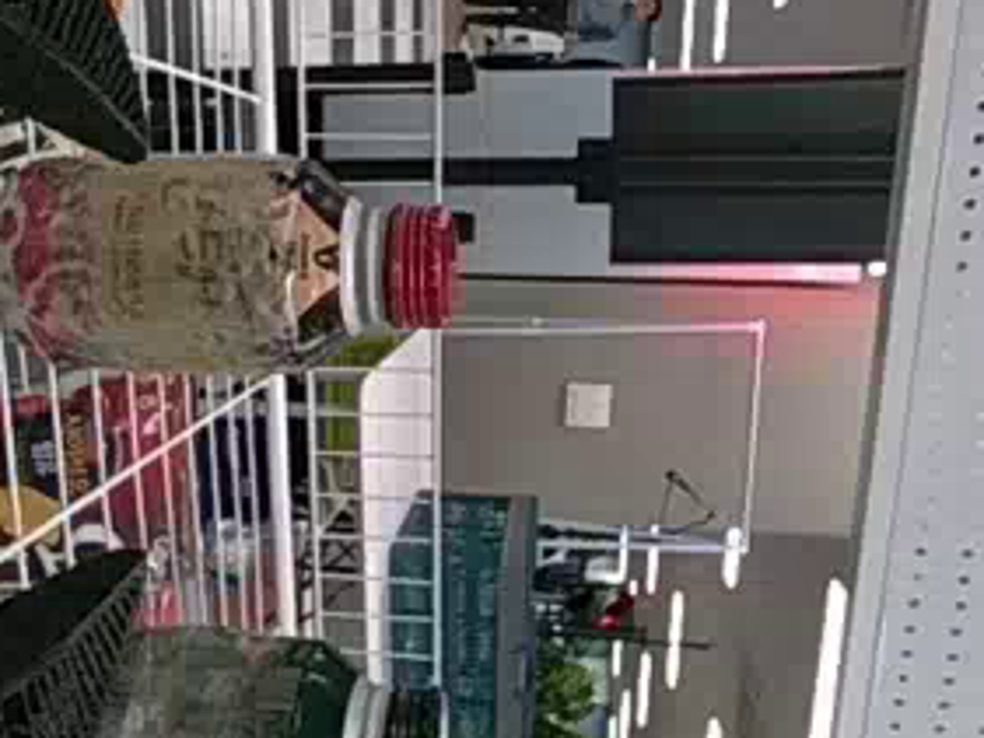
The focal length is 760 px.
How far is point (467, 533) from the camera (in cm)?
137.9
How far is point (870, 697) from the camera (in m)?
0.45
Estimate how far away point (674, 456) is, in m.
2.10
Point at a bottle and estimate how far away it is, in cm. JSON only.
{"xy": [176, 264], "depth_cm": 20.8}
